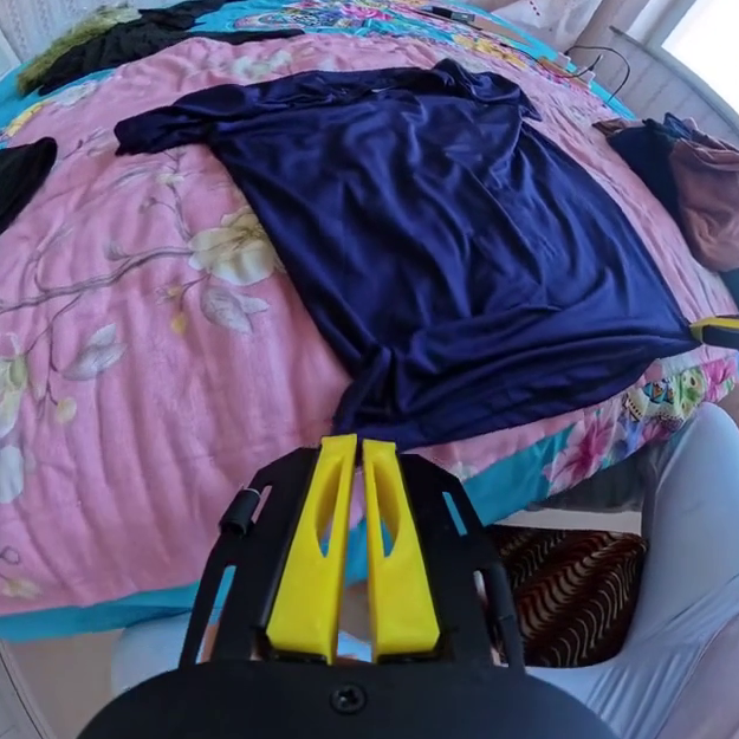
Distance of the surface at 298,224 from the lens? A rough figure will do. 27cm
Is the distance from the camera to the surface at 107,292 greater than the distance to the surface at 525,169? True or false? False
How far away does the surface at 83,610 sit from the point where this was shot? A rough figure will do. 17cm
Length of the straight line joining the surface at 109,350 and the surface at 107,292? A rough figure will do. 6cm
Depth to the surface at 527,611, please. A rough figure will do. 32cm
